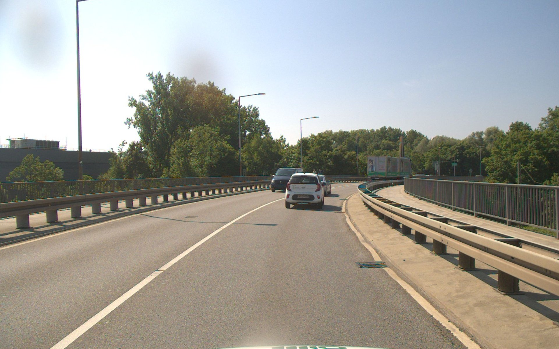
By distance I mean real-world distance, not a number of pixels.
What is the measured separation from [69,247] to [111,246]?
0.80m

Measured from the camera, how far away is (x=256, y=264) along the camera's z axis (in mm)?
7841

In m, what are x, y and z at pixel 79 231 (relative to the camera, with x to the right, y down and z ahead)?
(-5.03, 1.41, 11.54)

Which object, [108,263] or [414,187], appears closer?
[108,263]

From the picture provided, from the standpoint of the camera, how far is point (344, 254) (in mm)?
8949

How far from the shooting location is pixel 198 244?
978cm

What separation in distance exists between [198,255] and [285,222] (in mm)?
6108

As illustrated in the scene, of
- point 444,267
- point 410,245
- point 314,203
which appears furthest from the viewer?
point 314,203

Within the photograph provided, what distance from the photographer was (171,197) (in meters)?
25.4

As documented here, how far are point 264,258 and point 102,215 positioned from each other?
8.72 m

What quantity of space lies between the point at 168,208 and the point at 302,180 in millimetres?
5638

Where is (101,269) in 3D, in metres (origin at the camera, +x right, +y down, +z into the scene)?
(-2.82, 1.44, 7.28)

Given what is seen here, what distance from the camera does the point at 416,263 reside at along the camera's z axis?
747 cm

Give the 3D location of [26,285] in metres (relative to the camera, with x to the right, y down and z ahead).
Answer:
(-3.34, 1.41, 6.09)

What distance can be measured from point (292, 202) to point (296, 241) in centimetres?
935

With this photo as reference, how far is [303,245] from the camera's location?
9.88 meters

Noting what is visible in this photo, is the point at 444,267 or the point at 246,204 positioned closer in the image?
the point at 444,267

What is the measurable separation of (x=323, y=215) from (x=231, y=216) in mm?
3323

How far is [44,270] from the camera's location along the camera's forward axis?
23.2ft

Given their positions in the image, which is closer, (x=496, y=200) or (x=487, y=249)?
(x=487, y=249)

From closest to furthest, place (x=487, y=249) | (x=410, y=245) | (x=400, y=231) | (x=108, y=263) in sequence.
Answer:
1. (x=487, y=249)
2. (x=108, y=263)
3. (x=410, y=245)
4. (x=400, y=231)

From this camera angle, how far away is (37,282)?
6.32 m

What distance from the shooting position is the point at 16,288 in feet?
19.6
